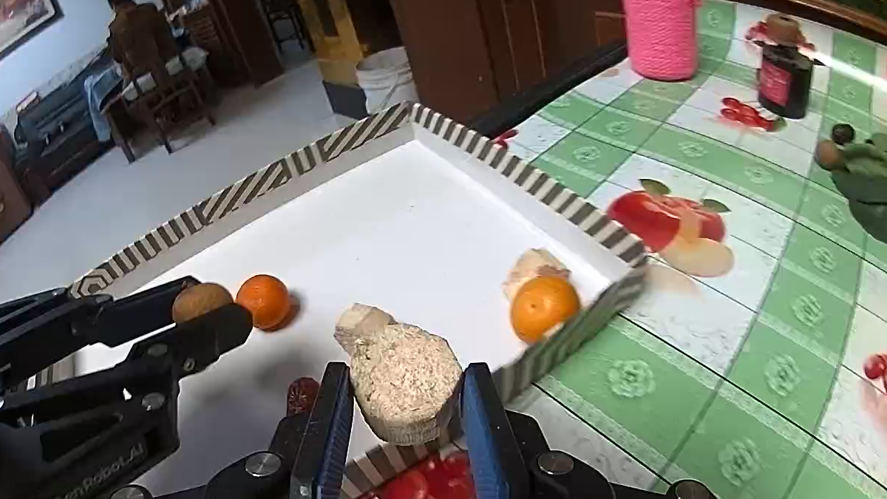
[INFO] the small orange at (544, 302) real width: 33 millimetres.
[INFO] distance from camera to the small orange at (544, 302): 193 millimetres.
[INFO] the brown fruit at (199, 299) depth: 174 millimetres.
[INFO] d(the small orange at (544, 302), the brown fruit at (199, 299)): 146 millimetres.
